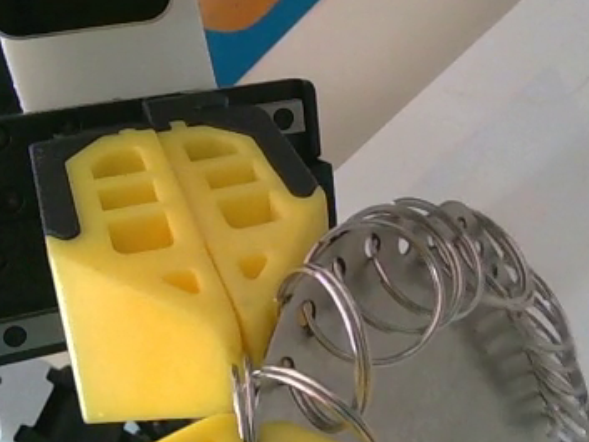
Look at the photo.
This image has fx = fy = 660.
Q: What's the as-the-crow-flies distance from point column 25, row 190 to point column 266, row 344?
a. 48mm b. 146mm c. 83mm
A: c
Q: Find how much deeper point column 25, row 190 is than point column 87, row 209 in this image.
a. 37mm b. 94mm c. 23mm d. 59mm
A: a
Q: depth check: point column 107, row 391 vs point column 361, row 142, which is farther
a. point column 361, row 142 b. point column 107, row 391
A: a
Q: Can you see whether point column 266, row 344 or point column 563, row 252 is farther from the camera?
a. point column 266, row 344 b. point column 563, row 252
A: b
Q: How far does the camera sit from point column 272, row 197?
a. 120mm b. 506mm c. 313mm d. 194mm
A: a
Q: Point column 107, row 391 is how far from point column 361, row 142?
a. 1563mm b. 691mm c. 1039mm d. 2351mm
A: b
